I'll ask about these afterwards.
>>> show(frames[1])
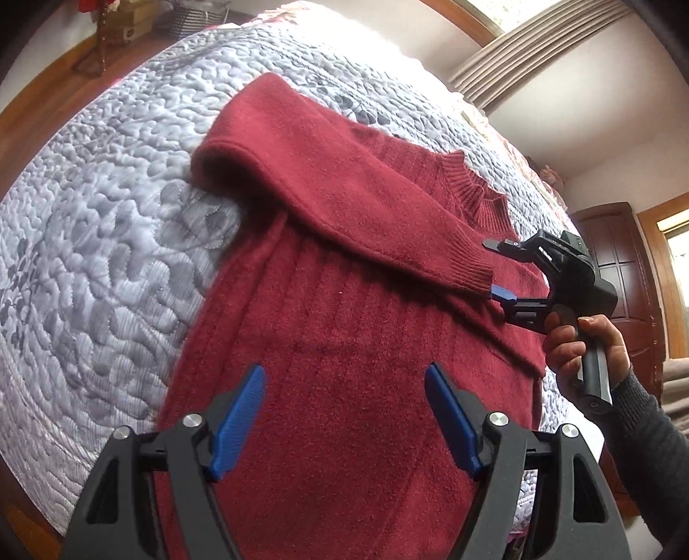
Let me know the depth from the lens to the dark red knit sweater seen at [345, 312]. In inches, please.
8.3 inches or so.
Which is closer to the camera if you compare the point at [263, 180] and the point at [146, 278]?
Looks like the point at [146, 278].
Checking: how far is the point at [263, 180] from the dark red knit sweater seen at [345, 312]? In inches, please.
Best guess: 4.6 inches.
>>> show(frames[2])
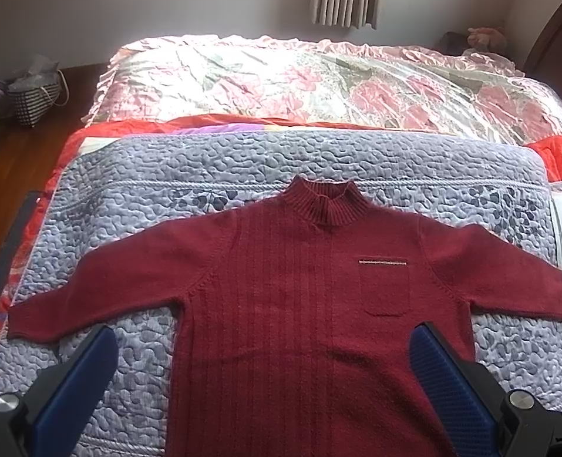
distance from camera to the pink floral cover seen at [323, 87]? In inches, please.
It's 50.0 inches away.
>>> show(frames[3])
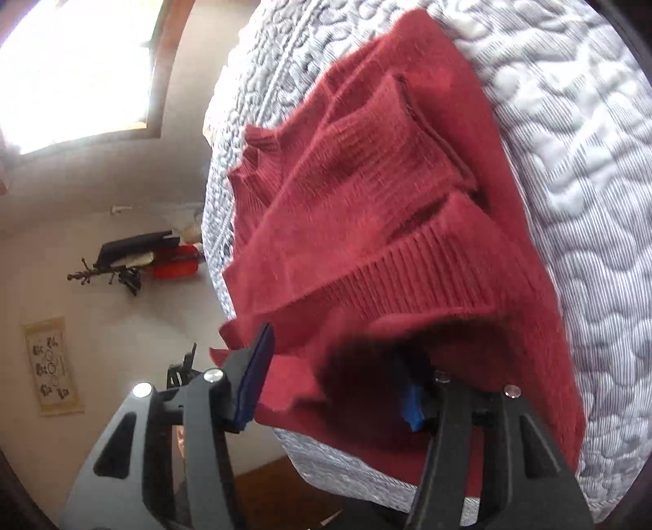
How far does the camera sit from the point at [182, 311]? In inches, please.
80.6 inches from the camera.
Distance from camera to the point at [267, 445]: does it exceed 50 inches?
yes
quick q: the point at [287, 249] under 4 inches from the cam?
no
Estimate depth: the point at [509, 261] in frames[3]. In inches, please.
Looks like 3.2 inches.
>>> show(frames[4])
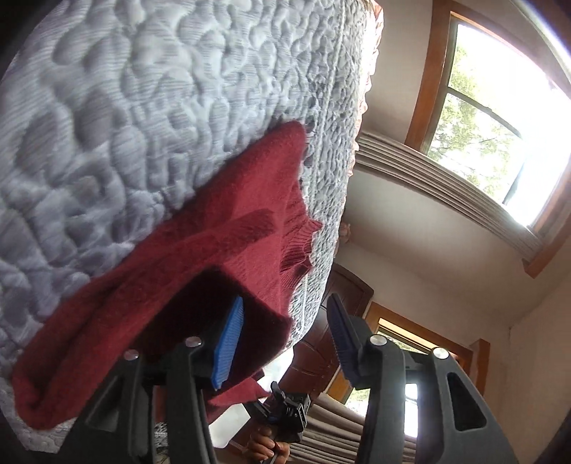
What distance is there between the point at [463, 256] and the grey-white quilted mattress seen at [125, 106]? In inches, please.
roughly 93.7 inches
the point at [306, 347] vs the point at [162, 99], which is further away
the point at [306, 347]
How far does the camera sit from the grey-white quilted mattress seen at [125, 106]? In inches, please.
The grey-white quilted mattress seen at [125, 106] sits about 2.3 inches away.
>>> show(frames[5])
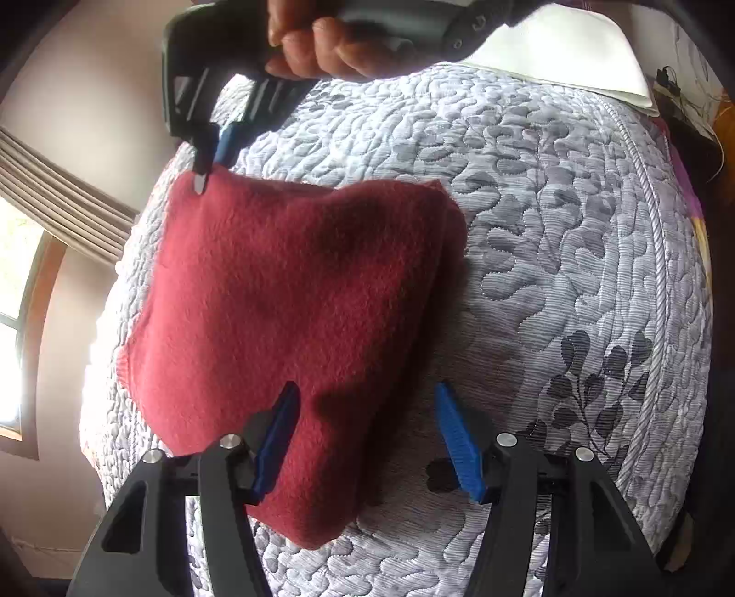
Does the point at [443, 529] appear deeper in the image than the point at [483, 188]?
no
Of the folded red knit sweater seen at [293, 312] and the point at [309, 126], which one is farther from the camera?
The point at [309, 126] is further.
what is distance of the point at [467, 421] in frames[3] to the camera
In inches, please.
That's 2.1 inches.
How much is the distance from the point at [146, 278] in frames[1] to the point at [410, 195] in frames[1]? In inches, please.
About 10.3 inches.
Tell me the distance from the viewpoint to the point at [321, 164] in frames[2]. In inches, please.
Close to 28.1 inches.
